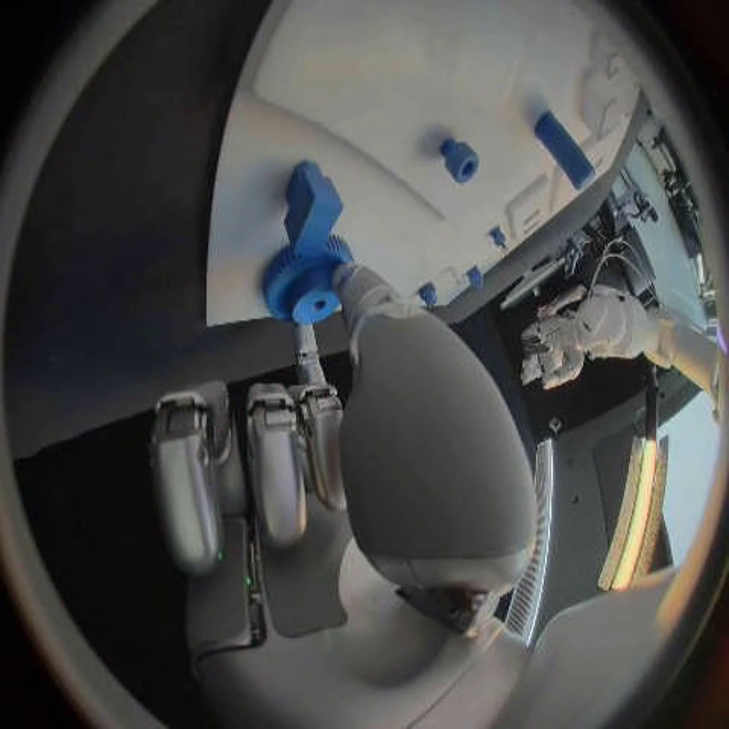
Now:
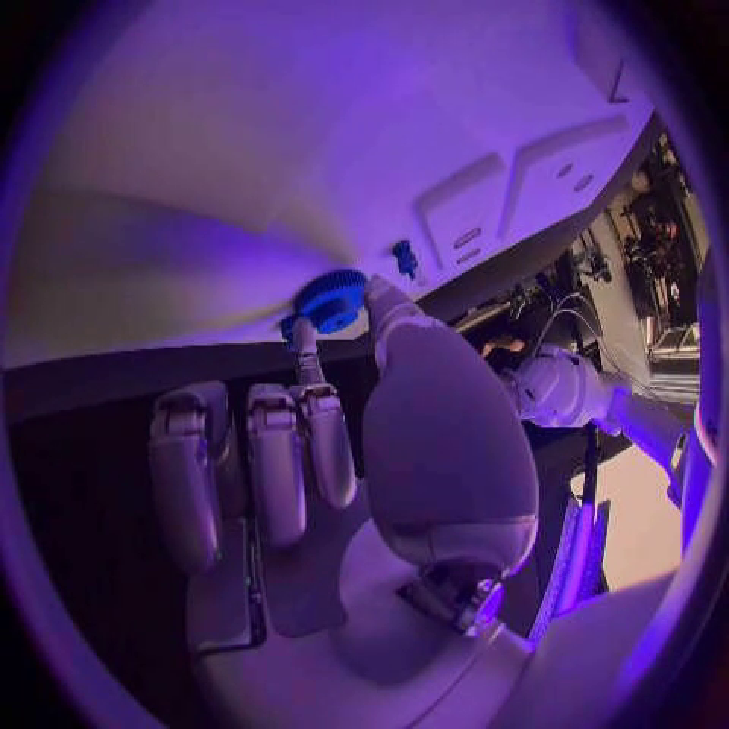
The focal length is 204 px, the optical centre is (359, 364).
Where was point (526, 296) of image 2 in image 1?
[578, 249]
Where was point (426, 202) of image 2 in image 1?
[512, 205]
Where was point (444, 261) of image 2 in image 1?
[517, 234]
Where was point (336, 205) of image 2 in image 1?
[478, 214]
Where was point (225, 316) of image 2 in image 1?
[401, 282]
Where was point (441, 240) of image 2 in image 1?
[518, 222]
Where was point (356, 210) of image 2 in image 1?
[484, 215]
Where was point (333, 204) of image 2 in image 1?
[477, 213]
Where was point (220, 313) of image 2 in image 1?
[400, 279]
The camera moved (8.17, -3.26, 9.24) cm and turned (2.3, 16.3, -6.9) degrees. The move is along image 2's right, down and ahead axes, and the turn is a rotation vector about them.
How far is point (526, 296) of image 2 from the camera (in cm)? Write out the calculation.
In image 1: (578, 249)
Lens distortion: too large to triangulate
Estimated depth ≈ 96.9 cm
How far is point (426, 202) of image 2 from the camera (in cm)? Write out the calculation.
In image 1: (512, 205)
Lens distortion: too large to triangulate
Estimated depth ≈ 9.4 cm
